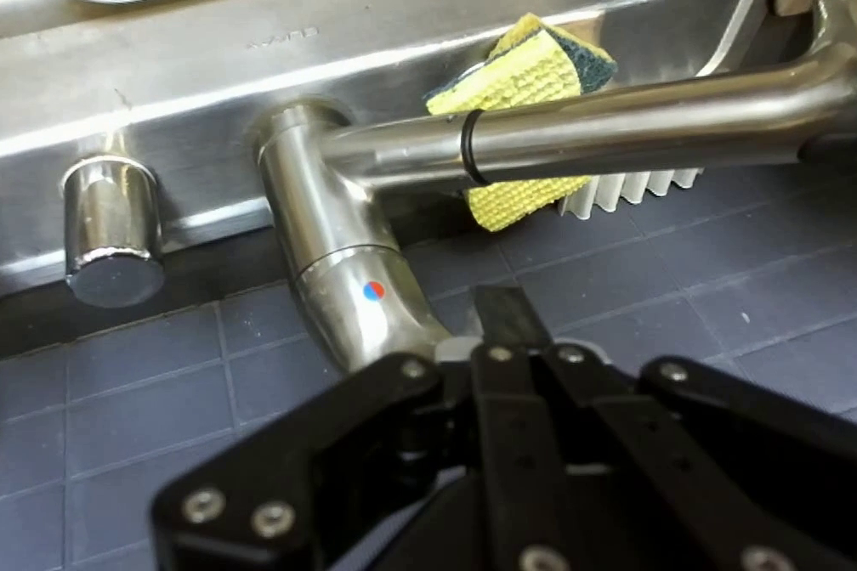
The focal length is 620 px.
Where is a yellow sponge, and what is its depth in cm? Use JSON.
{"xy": [542, 66], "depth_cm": 29.6}
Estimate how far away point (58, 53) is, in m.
0.334
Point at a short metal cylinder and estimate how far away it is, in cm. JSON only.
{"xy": [107, 185], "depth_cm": 30.2}
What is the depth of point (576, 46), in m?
0.321
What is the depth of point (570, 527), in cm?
7.4
